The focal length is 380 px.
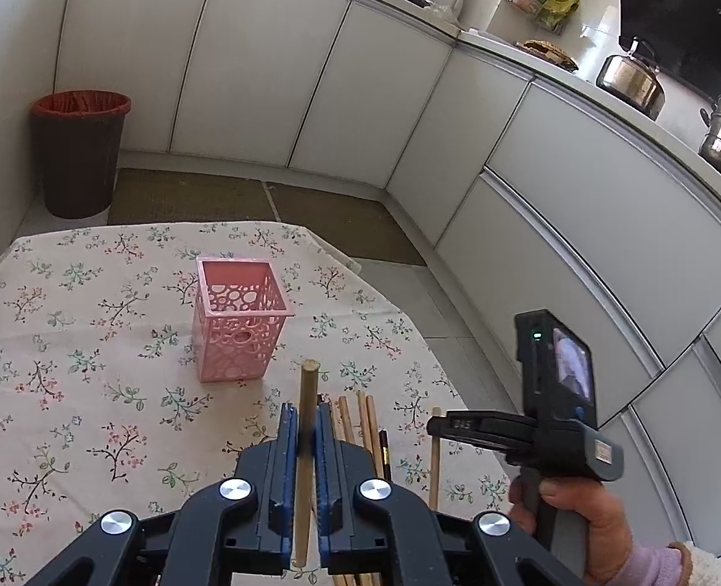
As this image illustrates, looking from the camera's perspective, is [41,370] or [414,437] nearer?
[41,370]

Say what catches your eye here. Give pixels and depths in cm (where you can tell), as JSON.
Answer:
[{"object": "table", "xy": [0, 388], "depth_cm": 22.5}, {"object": "pink basket", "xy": [241, 321], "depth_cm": 30.5}, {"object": "wooden stick", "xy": [307, 413]}]

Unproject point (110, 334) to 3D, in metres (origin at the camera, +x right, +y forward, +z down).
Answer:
(-0.259, 0.332, 0.039)

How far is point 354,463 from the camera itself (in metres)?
0.088

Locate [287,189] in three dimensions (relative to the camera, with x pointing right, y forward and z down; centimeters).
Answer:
(-25.0, 129.9, -36.9)

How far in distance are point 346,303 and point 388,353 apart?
0.310 ft

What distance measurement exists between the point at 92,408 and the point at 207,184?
3.277 ft

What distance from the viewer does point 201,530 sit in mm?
57

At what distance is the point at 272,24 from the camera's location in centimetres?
87.3

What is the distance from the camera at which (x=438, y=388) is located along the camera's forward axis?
1.581ft

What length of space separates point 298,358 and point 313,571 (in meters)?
0.234

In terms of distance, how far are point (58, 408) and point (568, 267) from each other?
955 mm

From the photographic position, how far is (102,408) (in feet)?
0.895

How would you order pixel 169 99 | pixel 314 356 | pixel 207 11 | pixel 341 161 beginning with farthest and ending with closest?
1. pixel 341 161
2. pixel 169 99
3. pixel 207 11
4. pixel 314 356

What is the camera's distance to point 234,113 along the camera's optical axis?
3.394ft

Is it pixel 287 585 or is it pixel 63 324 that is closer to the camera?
pixel 287 585

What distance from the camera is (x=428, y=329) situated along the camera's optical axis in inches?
40.95

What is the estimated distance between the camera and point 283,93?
1.048 meters
